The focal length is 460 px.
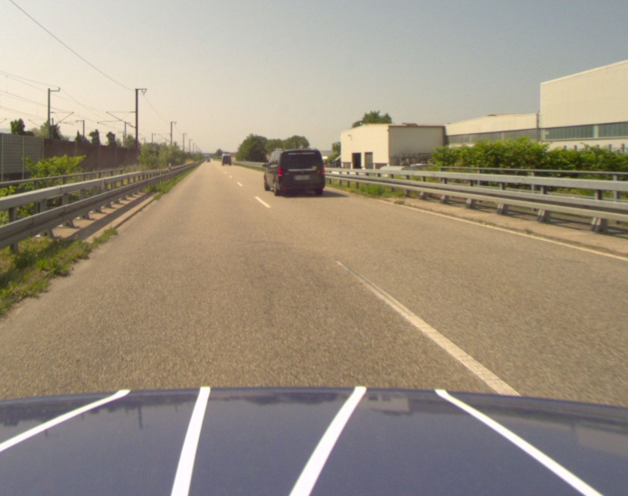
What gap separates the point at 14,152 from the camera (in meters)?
20.1

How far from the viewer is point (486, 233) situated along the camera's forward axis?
1113cm

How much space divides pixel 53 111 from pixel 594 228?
63883 mm

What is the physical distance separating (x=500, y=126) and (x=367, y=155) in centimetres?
2251

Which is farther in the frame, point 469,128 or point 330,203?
point 469,128

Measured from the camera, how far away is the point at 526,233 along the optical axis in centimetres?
1110

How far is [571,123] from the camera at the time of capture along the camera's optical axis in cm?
5484

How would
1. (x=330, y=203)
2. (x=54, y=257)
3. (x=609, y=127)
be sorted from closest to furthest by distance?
1. (x=54, y=257)
2. (x=330, y=203)
3. (x=609, y=127)

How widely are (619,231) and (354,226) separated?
5.10 m

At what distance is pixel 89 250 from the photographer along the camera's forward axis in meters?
7.76

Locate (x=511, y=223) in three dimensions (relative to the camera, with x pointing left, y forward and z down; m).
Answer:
(-4.50, 12.66, -0.71)

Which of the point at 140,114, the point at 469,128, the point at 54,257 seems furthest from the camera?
the point at 469,128

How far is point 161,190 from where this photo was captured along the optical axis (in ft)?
65.8

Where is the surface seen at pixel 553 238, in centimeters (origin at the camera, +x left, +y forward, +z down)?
(-443, 1049, -30)

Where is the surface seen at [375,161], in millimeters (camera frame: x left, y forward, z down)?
(-9170, 78840, -14284)

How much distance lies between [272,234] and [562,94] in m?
54.6

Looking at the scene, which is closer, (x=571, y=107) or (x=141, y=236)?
(x=141, y=236)

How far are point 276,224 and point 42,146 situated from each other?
62.4 feet

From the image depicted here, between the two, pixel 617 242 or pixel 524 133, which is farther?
pixel 524 133

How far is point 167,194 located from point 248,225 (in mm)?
9568

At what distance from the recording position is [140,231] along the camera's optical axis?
400 inches

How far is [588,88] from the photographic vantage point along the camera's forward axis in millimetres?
52155

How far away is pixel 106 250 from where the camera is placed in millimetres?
8064
